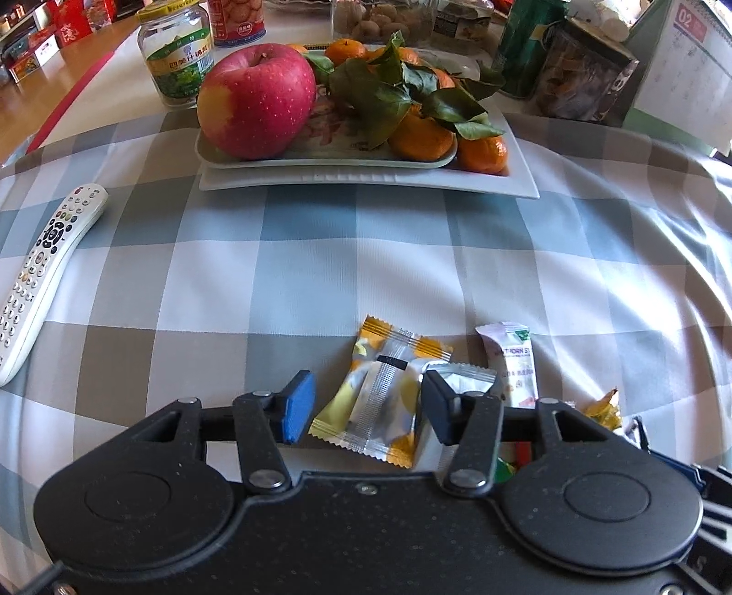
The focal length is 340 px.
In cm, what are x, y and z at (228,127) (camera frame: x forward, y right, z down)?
(16.3, -7.9, -9.6)

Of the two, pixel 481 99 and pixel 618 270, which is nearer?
pixel 618 270

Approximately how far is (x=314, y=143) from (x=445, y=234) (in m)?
0.111

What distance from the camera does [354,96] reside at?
0.191 metres

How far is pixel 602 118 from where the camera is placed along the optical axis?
24.7cm

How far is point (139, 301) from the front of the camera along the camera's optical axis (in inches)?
7.44

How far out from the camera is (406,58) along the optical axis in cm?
20.8

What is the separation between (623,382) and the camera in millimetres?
192

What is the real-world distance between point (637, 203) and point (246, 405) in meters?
0.362

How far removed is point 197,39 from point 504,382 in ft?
1.212

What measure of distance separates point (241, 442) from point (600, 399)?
0.221 m

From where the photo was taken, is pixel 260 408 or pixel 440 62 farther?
pixel 440 62

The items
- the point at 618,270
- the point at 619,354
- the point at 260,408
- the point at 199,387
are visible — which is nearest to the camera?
the point at 260,408

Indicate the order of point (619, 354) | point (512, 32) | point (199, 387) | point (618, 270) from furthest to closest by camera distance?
1. point (512, 32)
2. point (618, 270)
3. point (619, 354)
4. point (199, 387)

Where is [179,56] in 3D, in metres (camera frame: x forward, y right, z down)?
(0.216, -0.173, -0.220)

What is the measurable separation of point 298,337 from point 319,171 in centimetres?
10.8

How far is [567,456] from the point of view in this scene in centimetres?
6.0

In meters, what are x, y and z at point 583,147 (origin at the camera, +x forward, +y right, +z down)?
(0.269, 0.215, -0.152)

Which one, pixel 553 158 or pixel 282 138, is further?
pixel 553 158

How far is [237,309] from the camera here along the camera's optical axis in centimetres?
19.3

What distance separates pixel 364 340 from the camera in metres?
0.184

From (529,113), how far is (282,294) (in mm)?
302

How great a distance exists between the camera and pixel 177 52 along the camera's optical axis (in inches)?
8.32
